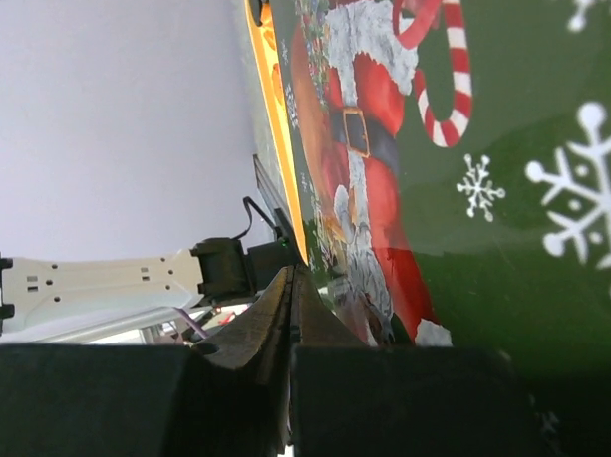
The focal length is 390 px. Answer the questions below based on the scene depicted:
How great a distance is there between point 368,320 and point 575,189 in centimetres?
8.0

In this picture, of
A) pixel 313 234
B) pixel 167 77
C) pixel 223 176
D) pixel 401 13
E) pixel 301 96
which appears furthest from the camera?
pixel 223 176

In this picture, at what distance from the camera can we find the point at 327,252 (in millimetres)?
146

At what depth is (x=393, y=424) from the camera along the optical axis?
2.9cm

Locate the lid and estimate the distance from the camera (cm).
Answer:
(500, 140), 4.6 cm

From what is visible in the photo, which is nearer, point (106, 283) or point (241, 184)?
point (106, 283)

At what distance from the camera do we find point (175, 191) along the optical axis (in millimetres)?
759

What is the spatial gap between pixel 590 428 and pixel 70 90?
750 mm

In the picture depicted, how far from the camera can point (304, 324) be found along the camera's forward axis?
8.9 centimetres

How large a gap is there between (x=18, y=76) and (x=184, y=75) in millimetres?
245

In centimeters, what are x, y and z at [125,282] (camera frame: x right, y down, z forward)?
(-19.7, 5.9, 42.7)

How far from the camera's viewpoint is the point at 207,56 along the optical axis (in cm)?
65.3

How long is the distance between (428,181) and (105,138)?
2.382 feet

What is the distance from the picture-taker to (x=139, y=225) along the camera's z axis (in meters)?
0.772

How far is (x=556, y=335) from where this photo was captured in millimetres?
43

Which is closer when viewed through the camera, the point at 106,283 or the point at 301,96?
the point at 301,96

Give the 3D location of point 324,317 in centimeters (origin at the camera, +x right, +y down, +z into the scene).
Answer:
(0.5, 2.1, 9.4)

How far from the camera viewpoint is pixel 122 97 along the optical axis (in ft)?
2.130
